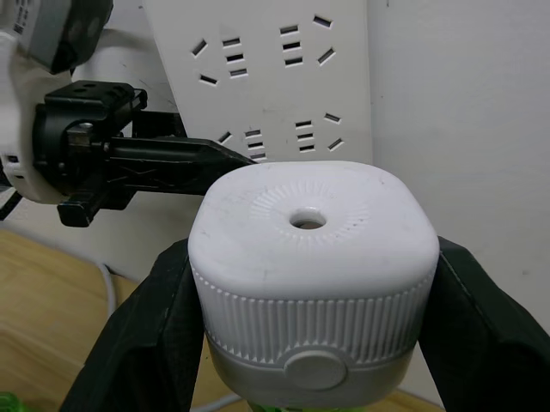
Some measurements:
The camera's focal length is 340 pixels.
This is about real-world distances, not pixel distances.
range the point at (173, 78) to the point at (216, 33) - 3 centimetres
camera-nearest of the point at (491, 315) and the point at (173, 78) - the point at (491, 315)
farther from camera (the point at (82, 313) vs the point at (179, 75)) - the point at (82, 313)
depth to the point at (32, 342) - 36 centimetres
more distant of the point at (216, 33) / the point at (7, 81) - the point at (216, 33)
